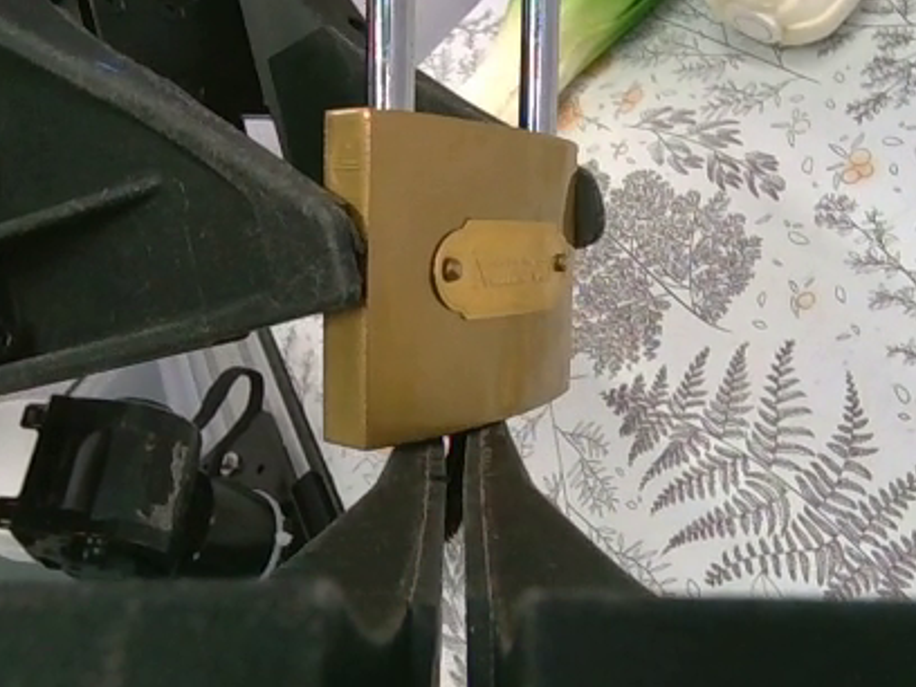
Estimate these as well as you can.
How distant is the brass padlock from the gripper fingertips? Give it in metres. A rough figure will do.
around 0.03 m
